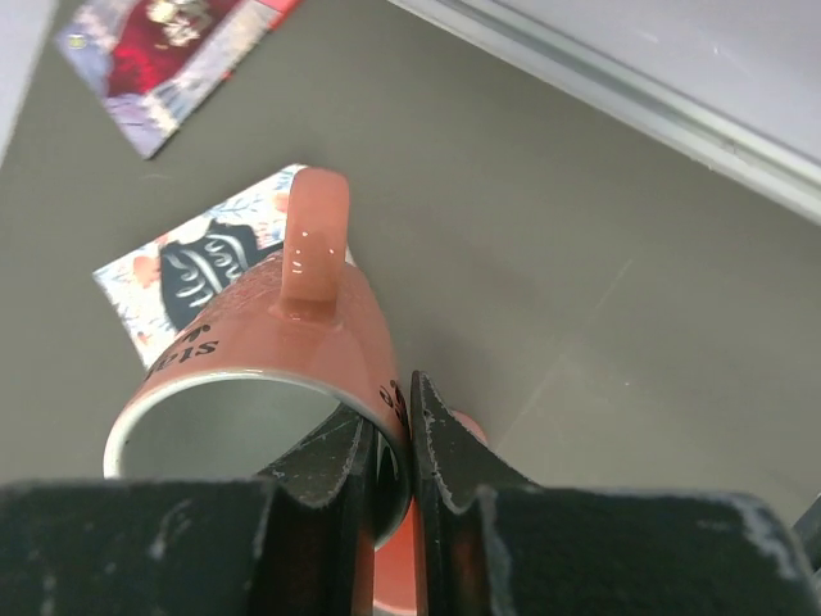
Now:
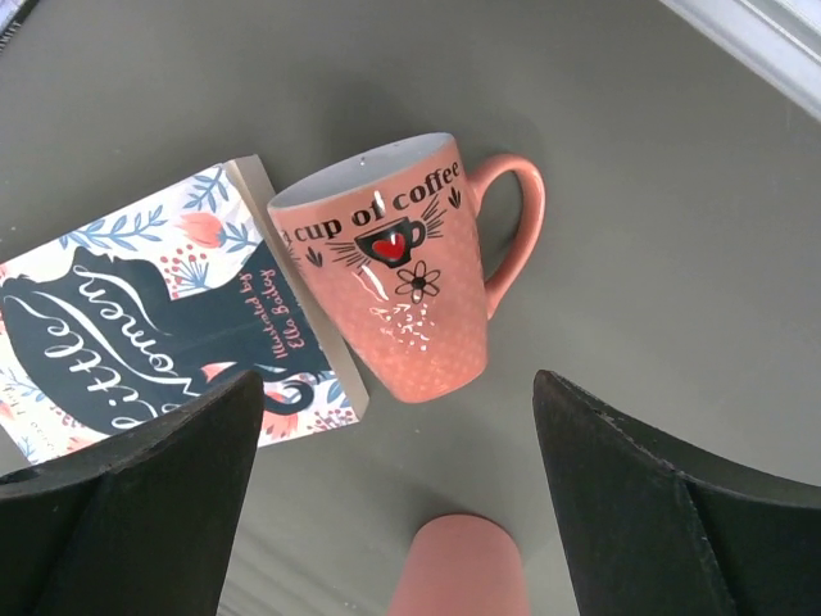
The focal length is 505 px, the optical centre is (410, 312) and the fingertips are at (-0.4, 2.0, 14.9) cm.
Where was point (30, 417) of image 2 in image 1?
[158, 343]
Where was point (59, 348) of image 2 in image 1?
[186, 289]
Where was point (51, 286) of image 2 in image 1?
[191, 246]
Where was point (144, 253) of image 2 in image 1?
[246, 220]
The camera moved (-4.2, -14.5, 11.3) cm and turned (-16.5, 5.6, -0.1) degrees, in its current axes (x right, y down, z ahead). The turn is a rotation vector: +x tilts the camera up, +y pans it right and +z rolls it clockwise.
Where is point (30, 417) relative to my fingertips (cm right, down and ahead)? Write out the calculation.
In image 1: (158, 343)
Lens distortion: small
Corrected for the turn = (158, 343) rotated by (16.5, -5.6, 0.1) degrees = (85, 192)
Parallax in y = 192 − 417 = -225 px
Pixels from centre = 192 − 312 = -120 px
Depth = (focal length × move down − pixels from centre × move ahead) / parallax = (505 × (-14.5) − (-120) × 11.3) / (-225) = (-7322.5 − (-1356)) / (-225) = -5966.5 / (-225) = 26.5 cm
Right of the camera ≈ -20.3 cm
Down from the camera ≈ 5.6 cm
Offset = (right, down, depth) − fingertips = (-20.3, 5.6, 26.5) − (-0.4, 2.0, 14.9) = (-19.9, 3.6, 11.6) cm
Between the fingers? no
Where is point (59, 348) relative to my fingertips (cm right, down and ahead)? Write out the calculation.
In image 1: (186, 289)
Lens distortion: small
Corrected for the turn = (186, 289) rotated by (16.5, -5.6, 0.1) degrees = (108, 131)
Parallax in y = 131 − 348 = -217 px
Pixels from centre = 131 − 312 = -181 px
Depth = (focal length × move down − pixels from centre × move ahead) / parallax = (505 × (-14.5) − (-181) × 11.3) / (-217) = (-7322.5 − (-2045.3)) / (-217) = -5277.2 / (-217) = 24.3 cm
Right of the camera ≈ -17.1 cm
Down from the camera ≈ 1.8 cm
Offset = (right, down, depth) − fingertips = (-17.1, 1.8, 24.3) − (-0.4, 2.0, 14.9) = (-16.7, -0.2, 9.4) cm
Between the fingers? no
